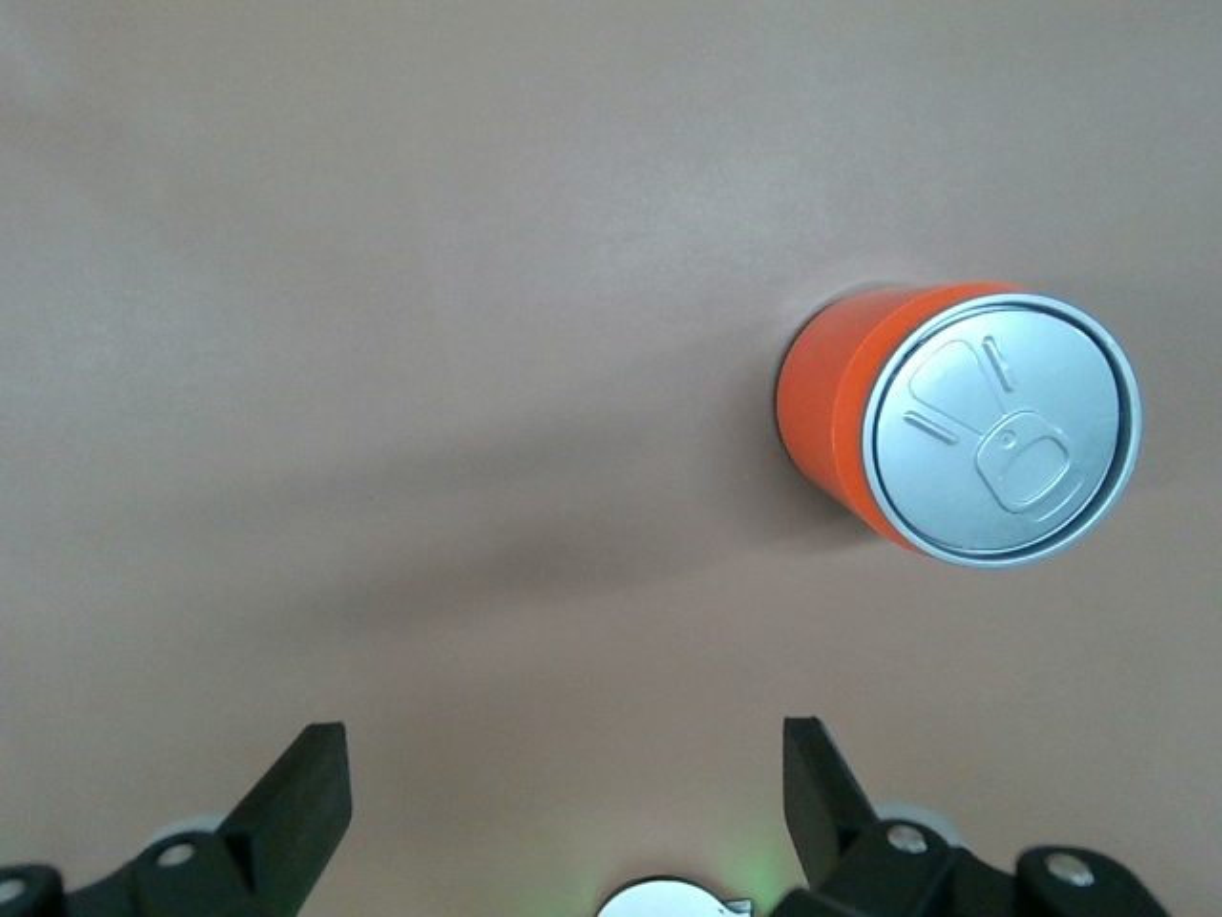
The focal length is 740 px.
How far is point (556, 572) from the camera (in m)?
0.664
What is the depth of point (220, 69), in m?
0.580
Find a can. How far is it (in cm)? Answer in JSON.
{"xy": [965, 415], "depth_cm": 43.3}
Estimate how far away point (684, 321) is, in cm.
61.9
